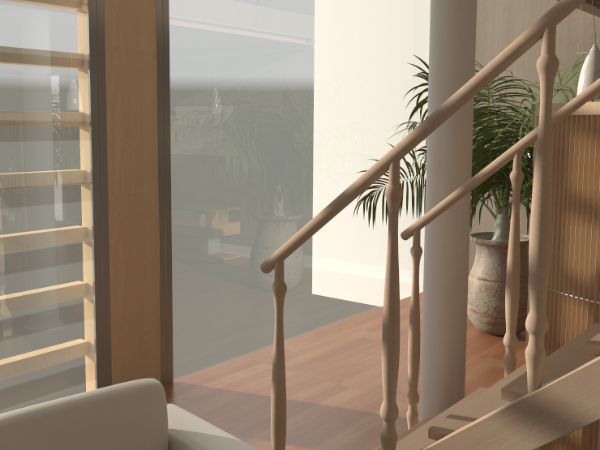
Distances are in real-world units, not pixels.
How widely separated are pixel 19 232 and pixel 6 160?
1.16 ft

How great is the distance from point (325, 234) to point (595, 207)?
2.84 m

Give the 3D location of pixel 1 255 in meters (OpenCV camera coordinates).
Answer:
(-1.43, 0.15, 3.38)

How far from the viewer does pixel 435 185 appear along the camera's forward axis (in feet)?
10.7

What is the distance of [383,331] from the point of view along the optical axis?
83.2 inches

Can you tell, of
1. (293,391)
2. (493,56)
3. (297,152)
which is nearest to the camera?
(293,391)

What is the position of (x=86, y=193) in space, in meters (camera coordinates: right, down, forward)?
(-1.12, -0.17, 3.73)

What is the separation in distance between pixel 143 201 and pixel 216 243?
689mm

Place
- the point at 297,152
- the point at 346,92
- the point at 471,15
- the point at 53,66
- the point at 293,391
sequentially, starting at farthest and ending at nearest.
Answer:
1. the point at 346,92
2. the point at 297,152
3. the point at 293,391
4. the point at 53,66
5. the point at 471,15

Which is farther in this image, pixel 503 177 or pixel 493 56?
pixel 493 56

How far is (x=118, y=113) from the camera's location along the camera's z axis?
3.85 meters

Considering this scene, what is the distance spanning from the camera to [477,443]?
1.96 meters

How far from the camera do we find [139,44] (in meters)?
3.91

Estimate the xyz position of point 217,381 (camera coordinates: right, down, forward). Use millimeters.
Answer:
(-502, 951, 4390)

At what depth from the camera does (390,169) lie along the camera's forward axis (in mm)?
2050

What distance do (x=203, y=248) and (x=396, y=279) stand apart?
101 inches

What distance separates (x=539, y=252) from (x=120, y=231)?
265cm

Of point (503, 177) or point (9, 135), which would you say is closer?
point (9, 135)

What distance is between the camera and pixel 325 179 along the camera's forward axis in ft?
17.9

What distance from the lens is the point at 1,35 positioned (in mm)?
3268

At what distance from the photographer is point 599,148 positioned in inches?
111

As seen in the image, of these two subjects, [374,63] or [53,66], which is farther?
[374,63]

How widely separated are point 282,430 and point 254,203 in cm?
257
